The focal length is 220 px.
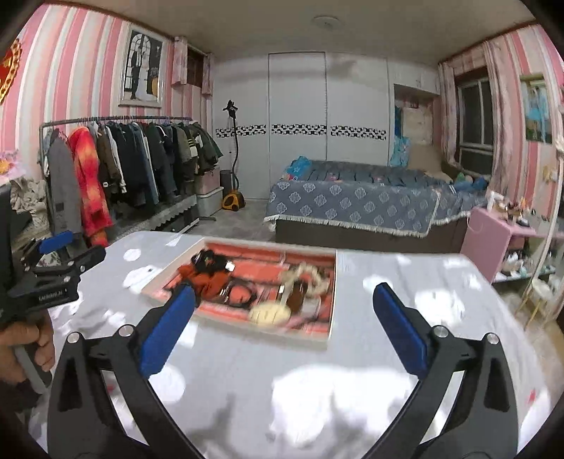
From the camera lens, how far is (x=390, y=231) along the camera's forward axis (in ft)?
4.795

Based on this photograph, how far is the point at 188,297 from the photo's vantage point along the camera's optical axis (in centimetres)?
9.7

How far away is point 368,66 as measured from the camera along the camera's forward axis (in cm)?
256.6

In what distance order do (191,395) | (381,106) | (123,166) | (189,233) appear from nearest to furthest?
(191,395) → (123,166) → (189,233) → (381,106)

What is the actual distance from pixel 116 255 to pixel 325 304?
1.809 feet

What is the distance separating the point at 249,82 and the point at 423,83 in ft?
9.557

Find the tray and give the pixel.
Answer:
[319, 341]

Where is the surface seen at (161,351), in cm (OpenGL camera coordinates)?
(-4.7, -4.9, -6.5)

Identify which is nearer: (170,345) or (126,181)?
(170,345)

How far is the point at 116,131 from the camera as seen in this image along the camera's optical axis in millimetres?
1175

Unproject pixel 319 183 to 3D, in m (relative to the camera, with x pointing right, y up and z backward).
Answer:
(0.264, 0.287, -1.477)

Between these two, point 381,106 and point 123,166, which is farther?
point 381,106

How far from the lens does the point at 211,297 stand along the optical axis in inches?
14.36

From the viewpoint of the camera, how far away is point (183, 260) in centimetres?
45.0

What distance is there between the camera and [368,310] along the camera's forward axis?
0.324 meters

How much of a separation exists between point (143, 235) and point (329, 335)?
0.626 m

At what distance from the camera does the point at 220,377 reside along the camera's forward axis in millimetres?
215

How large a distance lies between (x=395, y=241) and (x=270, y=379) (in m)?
1.538
